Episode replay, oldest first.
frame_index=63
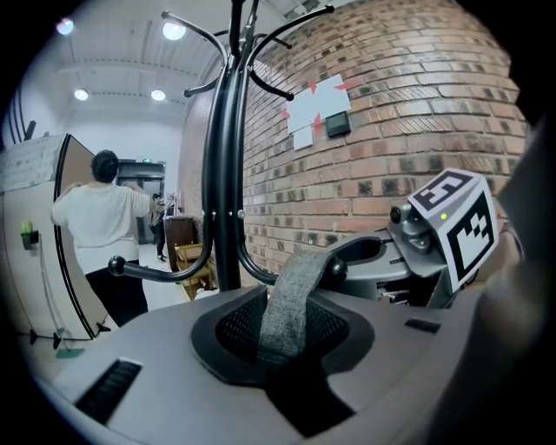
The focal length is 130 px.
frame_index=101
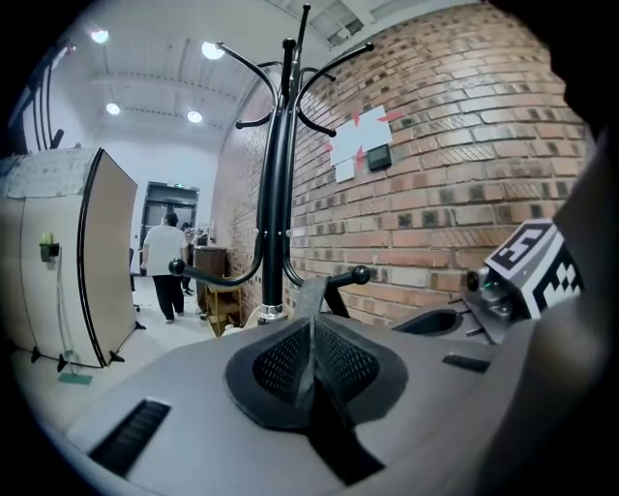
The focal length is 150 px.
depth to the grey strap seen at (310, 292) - 15.5 cm
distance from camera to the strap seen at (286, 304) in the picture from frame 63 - 9.3 cm
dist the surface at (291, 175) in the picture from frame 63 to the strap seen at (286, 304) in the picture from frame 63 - 54.3 cm
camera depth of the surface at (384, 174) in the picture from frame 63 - 31.9 cm
